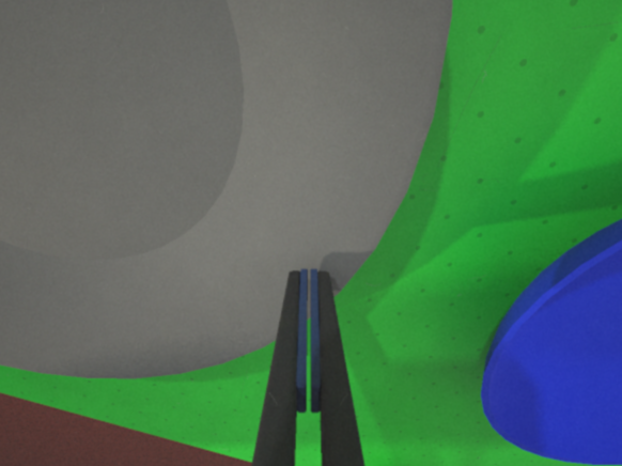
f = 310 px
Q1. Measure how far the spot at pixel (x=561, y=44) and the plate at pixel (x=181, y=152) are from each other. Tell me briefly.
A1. It comes to 126 millimetres.

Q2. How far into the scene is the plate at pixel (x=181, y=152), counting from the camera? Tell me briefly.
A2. Somewhere near 108 millimetres.

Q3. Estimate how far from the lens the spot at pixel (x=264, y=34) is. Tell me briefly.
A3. Depth: 87 millimetres.

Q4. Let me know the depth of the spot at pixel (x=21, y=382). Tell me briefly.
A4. 190 millimetres.

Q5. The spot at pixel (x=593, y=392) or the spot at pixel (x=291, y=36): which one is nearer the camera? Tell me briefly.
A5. The spot at pixel (x=291, y=36), I think.

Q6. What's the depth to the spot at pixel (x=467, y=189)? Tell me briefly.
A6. Close to 120 millimetres.

